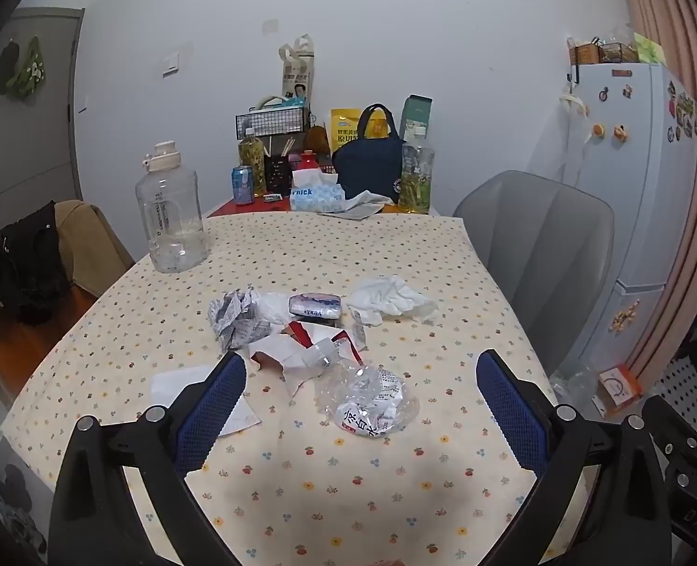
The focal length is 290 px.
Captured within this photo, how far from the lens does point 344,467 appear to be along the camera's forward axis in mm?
194

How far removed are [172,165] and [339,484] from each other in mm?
502

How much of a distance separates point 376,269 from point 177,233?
352 millimetres

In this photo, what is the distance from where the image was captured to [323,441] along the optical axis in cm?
21.5

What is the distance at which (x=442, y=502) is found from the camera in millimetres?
162

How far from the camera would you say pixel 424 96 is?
91.8 cm

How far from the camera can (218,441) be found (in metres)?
0.205

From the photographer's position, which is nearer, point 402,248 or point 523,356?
point 523,356

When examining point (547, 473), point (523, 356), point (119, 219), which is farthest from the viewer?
point (119, 219)

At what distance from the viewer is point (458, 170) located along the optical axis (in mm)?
1065

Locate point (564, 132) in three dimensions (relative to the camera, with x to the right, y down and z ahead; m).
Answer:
(0.945, -0.656, 0.871)

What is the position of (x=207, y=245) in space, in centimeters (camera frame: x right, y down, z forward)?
(-29.8, -7.7, 55.6)

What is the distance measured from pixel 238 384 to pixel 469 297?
36.9 cm

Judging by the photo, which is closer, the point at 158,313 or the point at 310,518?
the point at 310,518

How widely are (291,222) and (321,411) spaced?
50.2cm

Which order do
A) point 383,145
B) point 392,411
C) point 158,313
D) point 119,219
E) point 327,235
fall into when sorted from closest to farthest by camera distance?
1. point 392,411
2. point 158,313
3. point 327,235
4. point 383,145
5. point 119,219

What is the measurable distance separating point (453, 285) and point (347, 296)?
0.548 ft

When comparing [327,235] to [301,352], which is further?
[327,235]

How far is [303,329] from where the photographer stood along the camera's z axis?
27.8 cm

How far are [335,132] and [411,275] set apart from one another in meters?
0.656

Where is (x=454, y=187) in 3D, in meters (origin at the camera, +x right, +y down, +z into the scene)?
(0.442, -0.400, 1.103)

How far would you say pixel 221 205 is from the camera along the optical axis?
32.83 inches

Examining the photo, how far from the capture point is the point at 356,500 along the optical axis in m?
0.169
